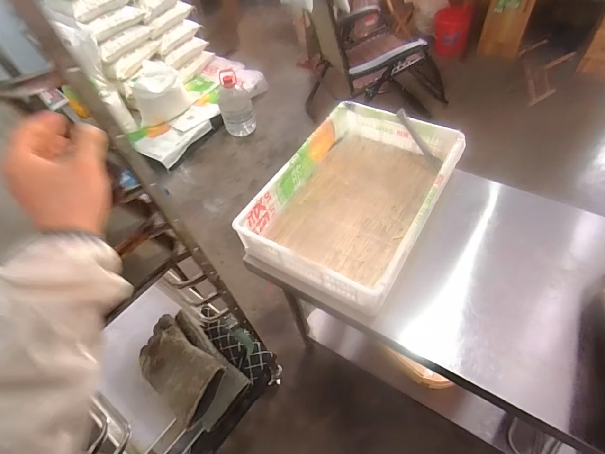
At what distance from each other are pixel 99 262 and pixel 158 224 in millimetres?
298

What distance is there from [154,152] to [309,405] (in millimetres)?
1906

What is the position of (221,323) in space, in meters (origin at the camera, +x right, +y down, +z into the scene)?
(-0.229, 0.277, 1.024)

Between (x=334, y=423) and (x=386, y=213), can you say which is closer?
(x=386, y=213)

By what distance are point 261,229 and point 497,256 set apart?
0.67 metres

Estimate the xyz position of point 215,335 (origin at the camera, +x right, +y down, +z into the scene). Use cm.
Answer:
(-24.0, 30.4, 99.8)

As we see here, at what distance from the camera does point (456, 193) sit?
1034 millimetres

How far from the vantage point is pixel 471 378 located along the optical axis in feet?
2.34

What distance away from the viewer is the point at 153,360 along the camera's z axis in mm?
1008

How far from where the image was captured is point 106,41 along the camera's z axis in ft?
7.91

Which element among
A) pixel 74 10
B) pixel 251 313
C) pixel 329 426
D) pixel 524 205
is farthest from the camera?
pixel 74 10

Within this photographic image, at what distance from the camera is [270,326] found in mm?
1829

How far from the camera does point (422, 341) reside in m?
1.31

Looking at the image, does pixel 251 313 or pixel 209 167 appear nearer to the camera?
pixel 251 313

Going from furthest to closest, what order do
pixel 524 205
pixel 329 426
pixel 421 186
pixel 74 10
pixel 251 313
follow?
pixel 74 10, pixel 251 313, pixel 329 426, pixel 421 186, pixel 524 205

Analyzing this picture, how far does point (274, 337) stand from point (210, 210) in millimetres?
909

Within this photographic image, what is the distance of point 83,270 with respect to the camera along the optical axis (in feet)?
1.09

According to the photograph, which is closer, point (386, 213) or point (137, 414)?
point (386, 213)

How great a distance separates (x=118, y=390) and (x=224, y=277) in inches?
38.31

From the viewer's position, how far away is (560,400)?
75.6 centimetres

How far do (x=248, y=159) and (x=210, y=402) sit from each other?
70.23 inches

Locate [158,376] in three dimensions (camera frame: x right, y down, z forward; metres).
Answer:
(-0.385, 0.402, 0.976)

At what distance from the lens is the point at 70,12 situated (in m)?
2.19
